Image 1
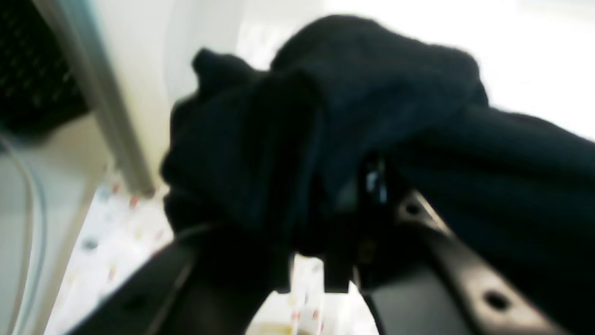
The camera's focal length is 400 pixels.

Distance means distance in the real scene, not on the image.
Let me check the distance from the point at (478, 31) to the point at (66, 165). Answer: 56.4 centimetres
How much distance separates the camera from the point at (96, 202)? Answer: 40.3 centimetres
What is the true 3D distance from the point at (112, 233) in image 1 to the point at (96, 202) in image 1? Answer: 3.9 centimetres
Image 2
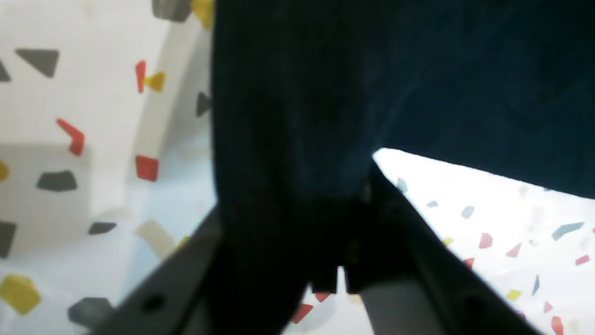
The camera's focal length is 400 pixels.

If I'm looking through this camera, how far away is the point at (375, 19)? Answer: 13.1 centimetres
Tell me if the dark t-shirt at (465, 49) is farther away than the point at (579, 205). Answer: no
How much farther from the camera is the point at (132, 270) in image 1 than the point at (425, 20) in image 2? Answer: 23.0 centimetres
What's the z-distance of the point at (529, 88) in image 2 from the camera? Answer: 15.6 centimetres
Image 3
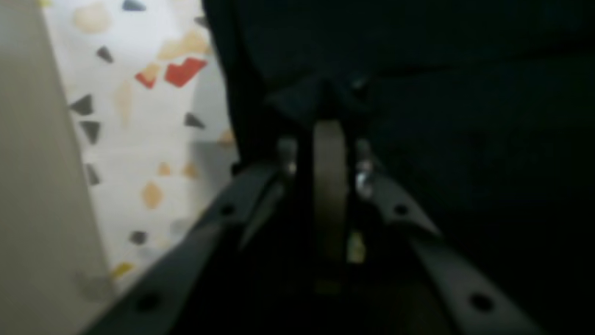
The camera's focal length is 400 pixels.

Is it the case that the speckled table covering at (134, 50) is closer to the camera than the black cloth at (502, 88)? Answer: no
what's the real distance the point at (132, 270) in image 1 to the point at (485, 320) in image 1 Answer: 36.0 centimetres
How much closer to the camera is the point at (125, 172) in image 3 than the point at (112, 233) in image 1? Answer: 21.6 centimetres
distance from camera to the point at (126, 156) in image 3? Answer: 16.7 centimetres
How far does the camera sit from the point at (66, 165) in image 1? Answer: 42.7 centimetres
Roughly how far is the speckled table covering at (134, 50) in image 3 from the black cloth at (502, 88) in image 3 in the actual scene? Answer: 13.2 centimetres
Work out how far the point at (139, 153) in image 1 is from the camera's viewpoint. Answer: 35.2 centimetres
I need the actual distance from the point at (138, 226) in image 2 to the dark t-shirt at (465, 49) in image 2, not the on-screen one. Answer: 13.2 centimetres
